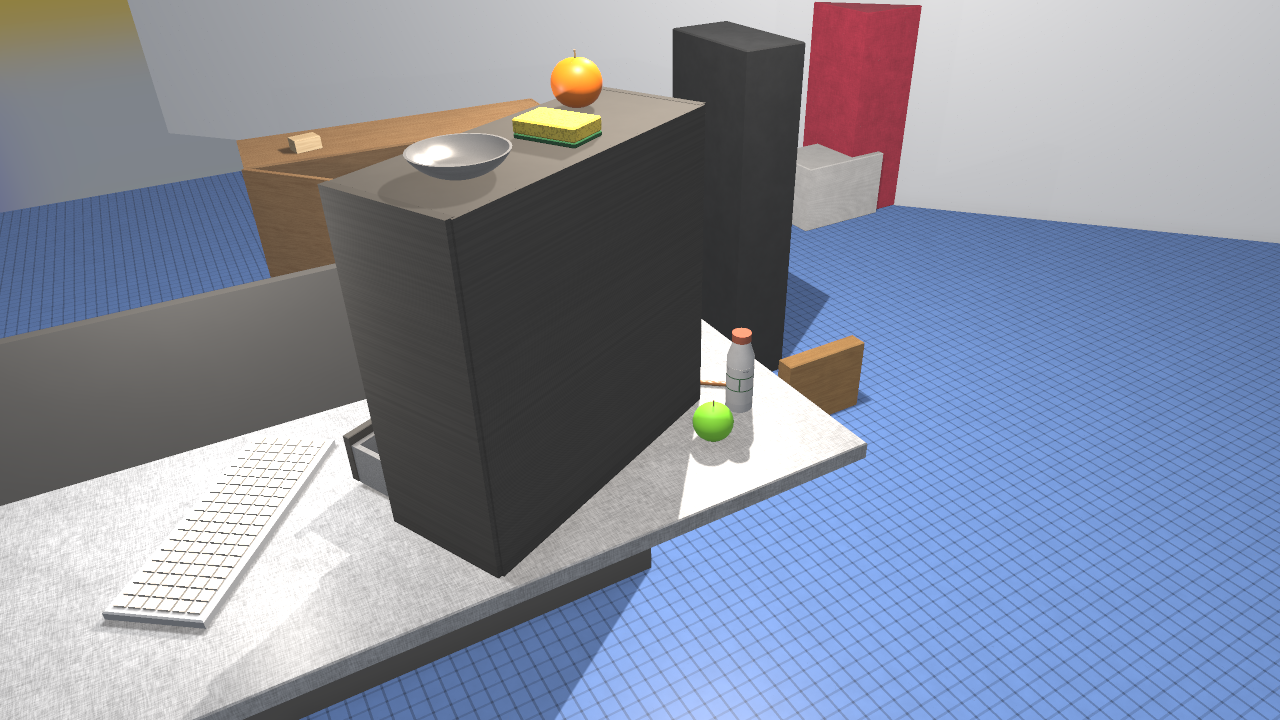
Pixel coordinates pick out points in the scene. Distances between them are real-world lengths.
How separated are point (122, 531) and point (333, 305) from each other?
0.500 m

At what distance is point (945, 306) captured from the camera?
3445mm

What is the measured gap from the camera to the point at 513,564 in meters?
1.086

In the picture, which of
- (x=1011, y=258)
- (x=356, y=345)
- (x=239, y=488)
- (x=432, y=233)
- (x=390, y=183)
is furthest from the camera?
(x=1011, y=258)

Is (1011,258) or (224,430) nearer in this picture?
(224,430)

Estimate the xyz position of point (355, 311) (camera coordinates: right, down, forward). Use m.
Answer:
(-0.326, -0.056, 0.988)

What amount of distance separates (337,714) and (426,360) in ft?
4.289

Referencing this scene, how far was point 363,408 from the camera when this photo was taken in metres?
1.400

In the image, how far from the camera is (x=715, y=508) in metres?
1.184

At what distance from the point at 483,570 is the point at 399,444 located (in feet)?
0.625

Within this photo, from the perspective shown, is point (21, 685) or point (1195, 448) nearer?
point (21, 685)

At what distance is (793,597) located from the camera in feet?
7.093

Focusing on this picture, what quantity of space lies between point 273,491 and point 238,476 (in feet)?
0.246

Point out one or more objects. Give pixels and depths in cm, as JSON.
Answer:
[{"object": "bowl", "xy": [458, 154], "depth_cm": 97.1}, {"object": "sponge", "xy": [557, 127], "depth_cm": 100.1}]

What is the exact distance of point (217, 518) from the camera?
1155mm

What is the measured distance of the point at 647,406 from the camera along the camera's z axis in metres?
1.260

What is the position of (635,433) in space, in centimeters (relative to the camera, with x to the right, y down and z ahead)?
(-0.7, 10.7, 125.3)

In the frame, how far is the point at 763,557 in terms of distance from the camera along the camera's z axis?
7.489ft
